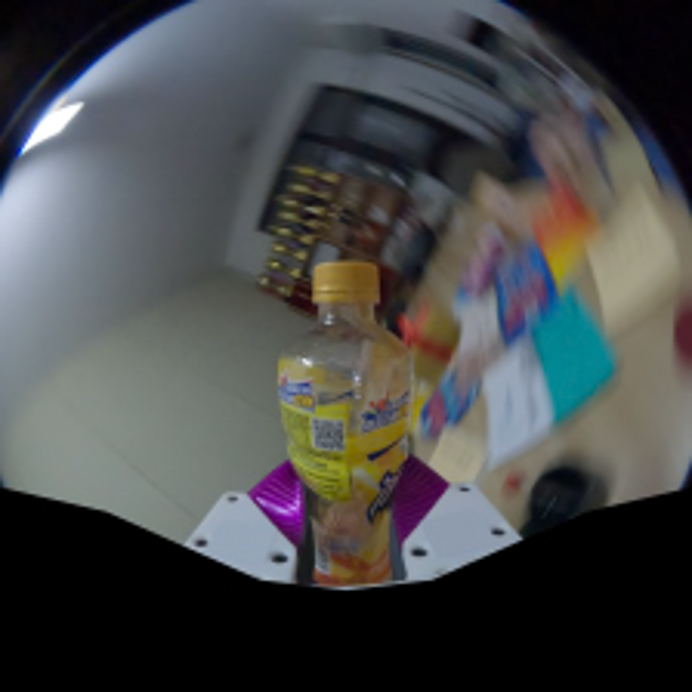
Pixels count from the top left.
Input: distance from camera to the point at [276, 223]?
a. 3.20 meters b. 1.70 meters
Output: a.
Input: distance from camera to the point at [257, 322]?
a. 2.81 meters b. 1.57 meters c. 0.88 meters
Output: a.
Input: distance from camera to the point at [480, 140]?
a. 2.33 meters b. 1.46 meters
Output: a.
